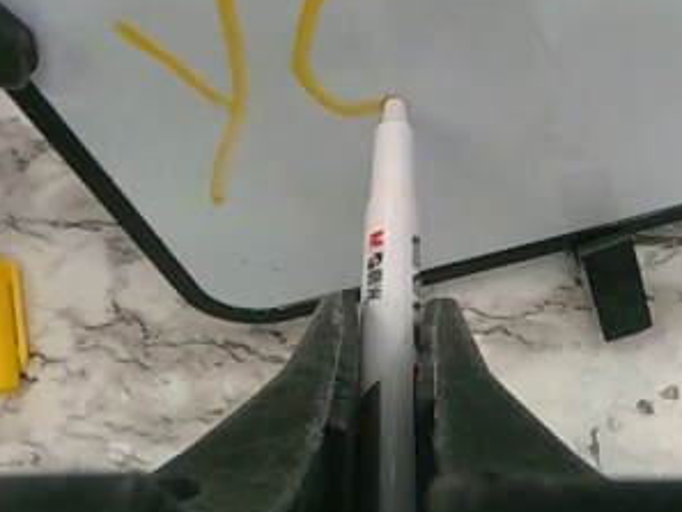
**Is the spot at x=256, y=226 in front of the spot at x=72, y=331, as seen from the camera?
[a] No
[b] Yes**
[b] Yes

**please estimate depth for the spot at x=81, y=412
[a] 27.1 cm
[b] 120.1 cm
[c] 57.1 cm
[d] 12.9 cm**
[a] 27.1 cm

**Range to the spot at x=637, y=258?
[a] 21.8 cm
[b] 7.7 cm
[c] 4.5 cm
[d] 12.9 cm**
[a] 21.8 cm

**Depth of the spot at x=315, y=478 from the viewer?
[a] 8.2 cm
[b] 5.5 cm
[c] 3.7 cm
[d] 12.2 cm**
[a] 8.2 cm

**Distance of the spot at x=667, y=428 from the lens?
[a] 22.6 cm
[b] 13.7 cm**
[a] 22.6 cm

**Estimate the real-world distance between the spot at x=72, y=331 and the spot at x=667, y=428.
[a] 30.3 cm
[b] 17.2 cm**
[b] 17.2 cm

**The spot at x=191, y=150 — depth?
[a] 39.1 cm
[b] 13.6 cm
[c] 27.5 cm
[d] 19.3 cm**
[d] 19.3 cm

